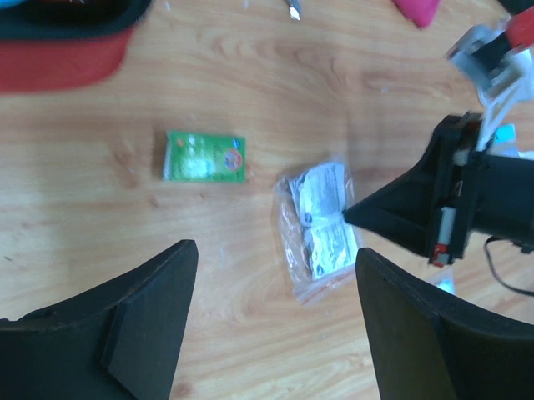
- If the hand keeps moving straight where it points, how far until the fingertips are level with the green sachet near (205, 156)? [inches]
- roughly 4.1 inches
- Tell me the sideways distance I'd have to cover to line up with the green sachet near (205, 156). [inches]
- left by 2.0 inches
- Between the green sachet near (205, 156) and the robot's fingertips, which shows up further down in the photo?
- the robot's fingertips
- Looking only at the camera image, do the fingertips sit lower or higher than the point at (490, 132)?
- lower
